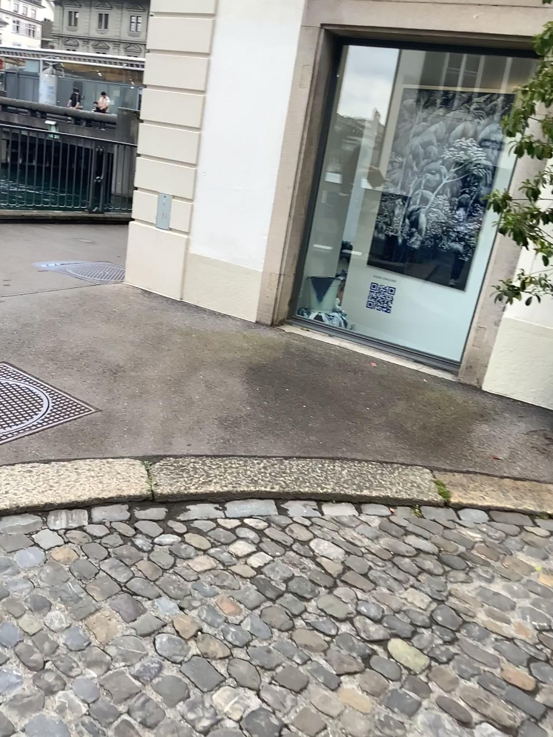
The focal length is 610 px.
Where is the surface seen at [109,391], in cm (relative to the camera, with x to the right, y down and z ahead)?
(-92, 17, 338)

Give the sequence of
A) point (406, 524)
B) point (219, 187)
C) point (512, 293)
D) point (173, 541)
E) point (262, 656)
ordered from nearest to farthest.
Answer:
point (262, 656)
point (173, 541)
point (406, 524)
point (512, 293)
point (219, 187)

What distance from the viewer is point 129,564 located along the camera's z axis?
2.12 m

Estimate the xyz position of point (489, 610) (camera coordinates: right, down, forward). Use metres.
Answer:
(0.75, 0.87, 2.14)

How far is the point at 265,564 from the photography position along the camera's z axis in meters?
2.23

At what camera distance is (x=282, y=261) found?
191 inches

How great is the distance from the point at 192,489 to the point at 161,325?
2151mm

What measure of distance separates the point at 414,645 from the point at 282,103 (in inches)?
151

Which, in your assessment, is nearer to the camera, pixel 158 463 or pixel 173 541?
pixel 173 541

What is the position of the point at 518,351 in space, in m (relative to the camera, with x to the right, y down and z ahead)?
(1.59, -0.06, 4.02)

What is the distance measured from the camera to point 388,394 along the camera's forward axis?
12.7 feet

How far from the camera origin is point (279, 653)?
5.98ft

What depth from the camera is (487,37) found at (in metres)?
3.82

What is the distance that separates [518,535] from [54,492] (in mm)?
1931

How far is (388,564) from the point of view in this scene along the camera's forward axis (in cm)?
233

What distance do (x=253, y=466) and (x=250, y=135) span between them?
2.89 meters

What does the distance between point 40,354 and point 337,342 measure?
2.15m

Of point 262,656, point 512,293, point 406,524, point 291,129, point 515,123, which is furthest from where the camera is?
point 291,129

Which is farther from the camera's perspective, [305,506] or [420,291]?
[420,291]

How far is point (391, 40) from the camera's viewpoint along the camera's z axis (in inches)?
165

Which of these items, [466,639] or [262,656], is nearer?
[262,656]

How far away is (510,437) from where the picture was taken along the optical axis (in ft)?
11.6

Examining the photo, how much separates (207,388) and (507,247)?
2.14 metres
